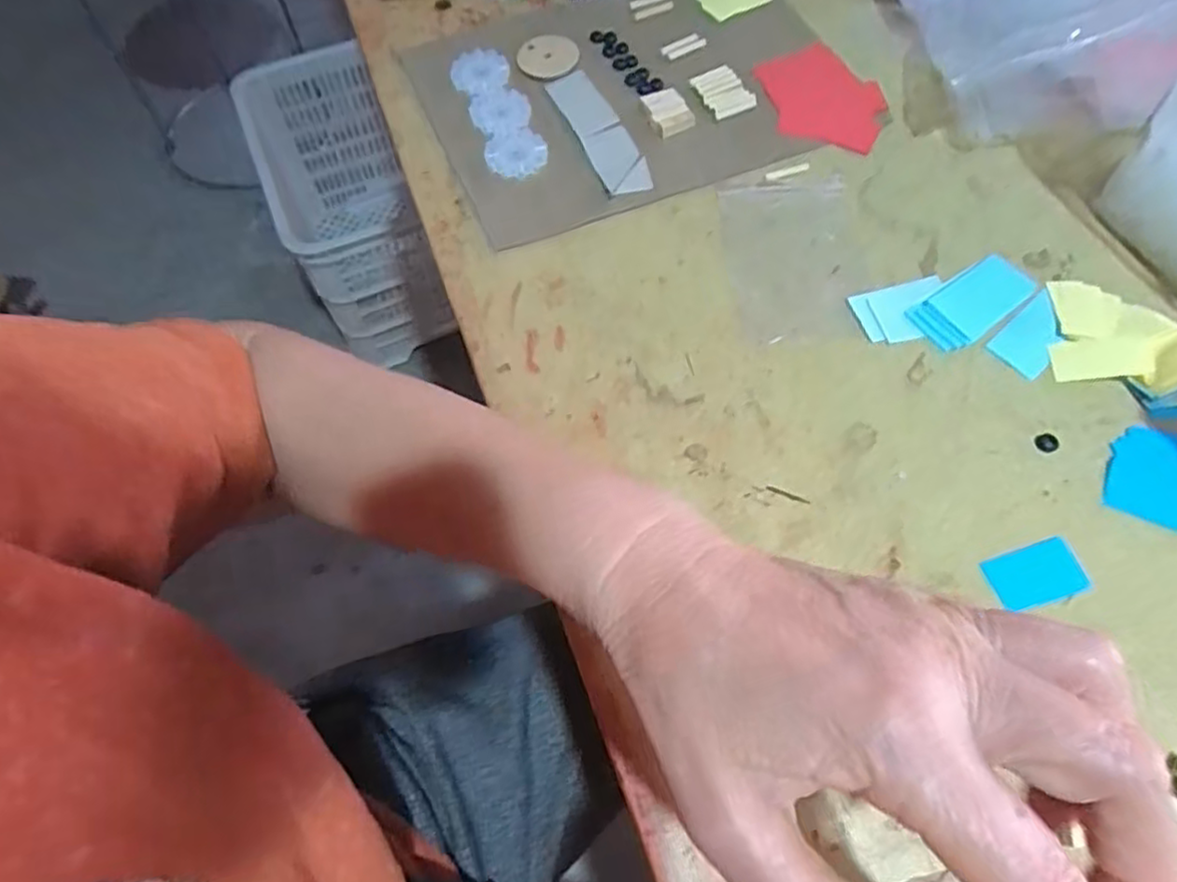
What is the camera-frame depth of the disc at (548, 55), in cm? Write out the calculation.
Opposite edges: (515, 58), (580, 58)
Physical size across the view ≈ 4.5 cm
Size in pixels = 580 - 515 = 65 px
Focal length ≈ 700 px
Depth = focal length × physical size / size in pixels = 700 × 4.5 / 65 = 48.5 cm
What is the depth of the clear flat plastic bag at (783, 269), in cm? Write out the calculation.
Opposite edges: (792, 180), (792, 339)
Physical size across the view ≈ 9.4 cm
Size in pixels = 339 - 180 = 159 px
Depth = focal length × physical size / size in pixels = 700 × 9.4 / 159 = 41.4 cm
